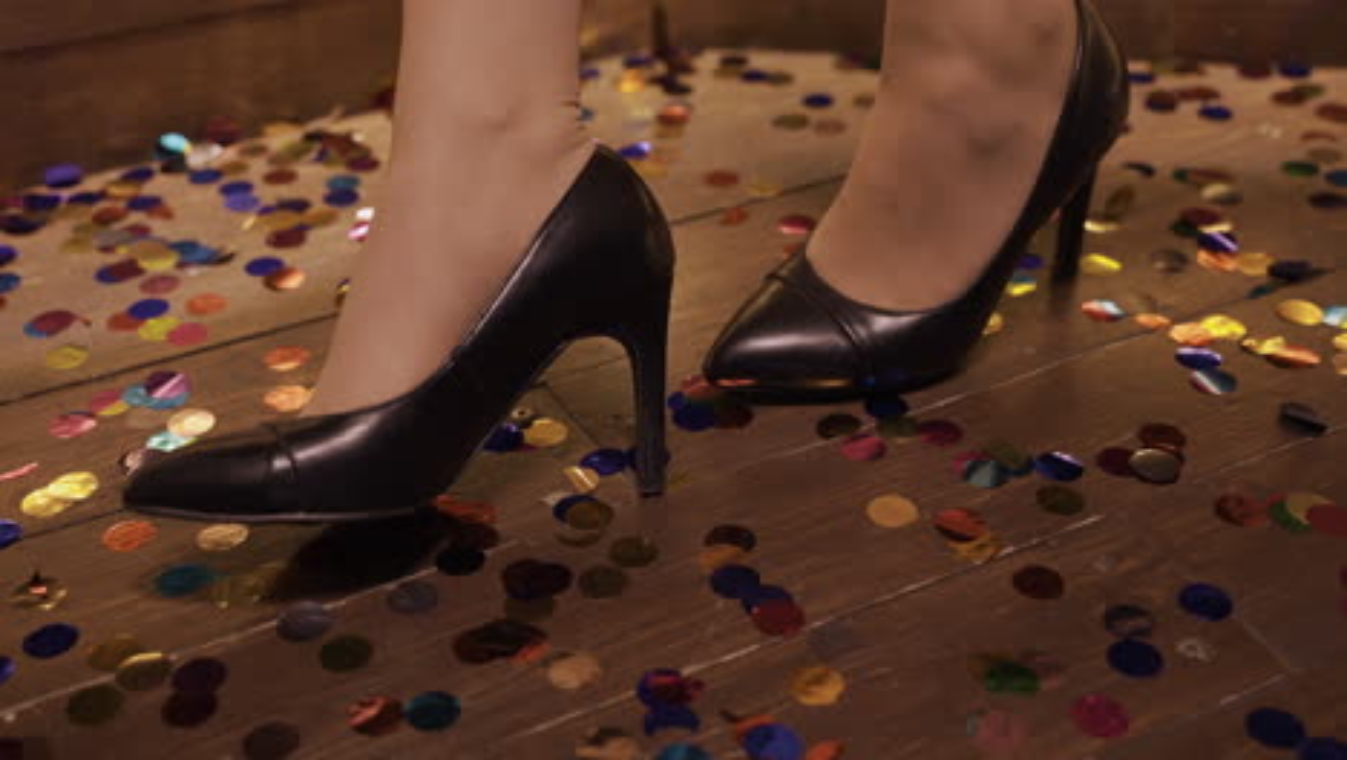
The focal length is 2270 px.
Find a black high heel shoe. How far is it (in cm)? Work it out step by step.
Location: (464, 392)
Edge pixels: (130, 508), (672, 254)
Apparent size = sqrt((672 - 130)**2 + (508 - 254)**2) = 599 px
True size ~ 23.0 cm
Depth = focal length * true size / apparent size = 2270 * 23.0 / 599 = 87.2 cm
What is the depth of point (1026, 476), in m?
0.94
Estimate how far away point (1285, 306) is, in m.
1.05
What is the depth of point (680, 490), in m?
0.94
